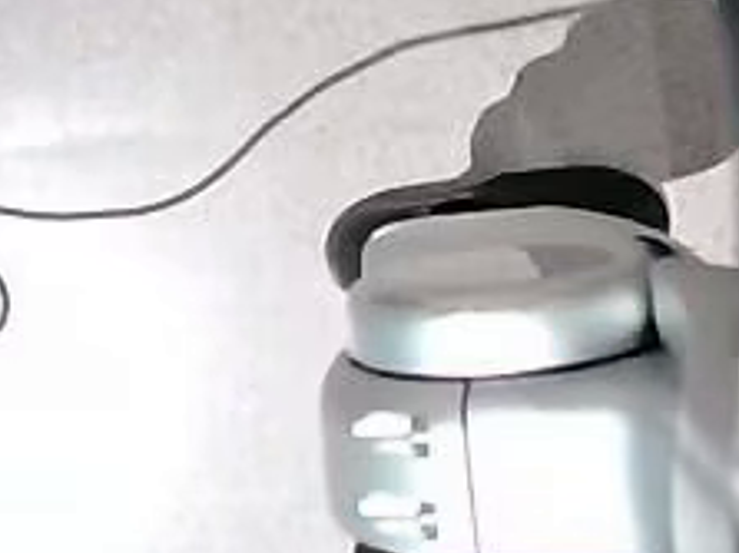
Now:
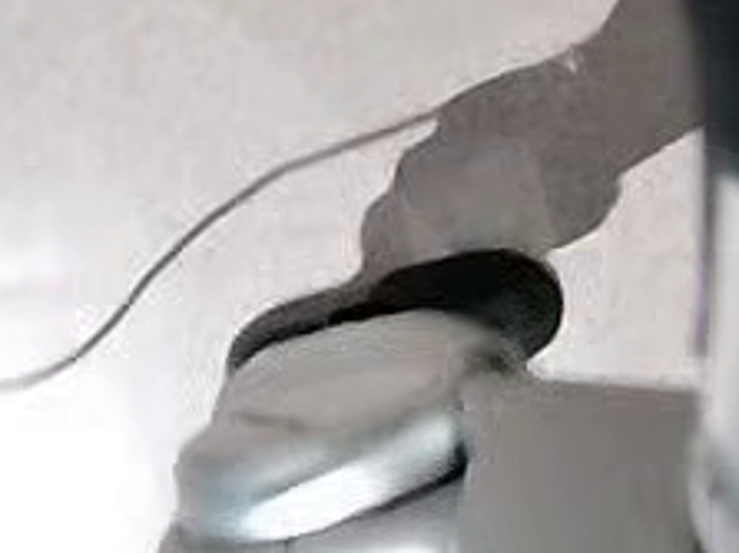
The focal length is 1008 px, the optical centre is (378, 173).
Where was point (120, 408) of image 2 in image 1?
[217, 271]
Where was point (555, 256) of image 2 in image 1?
[670, 186]
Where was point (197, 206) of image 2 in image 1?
[310, 87]
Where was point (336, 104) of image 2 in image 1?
[457, 2]
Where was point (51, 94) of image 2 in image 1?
out of view
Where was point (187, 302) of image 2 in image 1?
[290, 179]
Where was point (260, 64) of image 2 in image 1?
out of view
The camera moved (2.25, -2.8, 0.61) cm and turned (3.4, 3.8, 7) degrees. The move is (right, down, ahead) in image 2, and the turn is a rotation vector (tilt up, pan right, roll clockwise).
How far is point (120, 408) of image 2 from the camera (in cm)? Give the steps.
Match in image 1: (217, 271)
Lens distortion: small
With the camera's turn undone = (217, 271) rotated by (-3.4, -3.8, -7) degrees = (163, 357)
Disparity in y = 357 - 408 = -51 px
Pixels from centre = 357 - 173 = 184 px
Depth = (focal length * move down - pixels from centre * move ahead) / disparity = (1008 * (-2.8) - 184 * 0.61) / (-51) = (-2822.4 - 112.24) / (-51) = -2934.64 / (-51) = 57.5 cm
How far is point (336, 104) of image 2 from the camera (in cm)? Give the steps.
Match in image 1: (457, 2)
Lens distortion: small
With the camera's turn undone = (457, 2) rotated by (-3.4, -3.8, -7) degrees = (372, 59)
Disparity in y = 59 - 104 = -45 px
Pixels from centre = 59 - 173 = -114 px
Depth = (focal length * move down - pixels from centre * move ahead) / disparity = (1008 * (-2.8) - (-114) * 0.61) / (-45) = (-2822.4 - (-69.54)) / (-45) = -2752.86 / (-45) = 61.2 cm
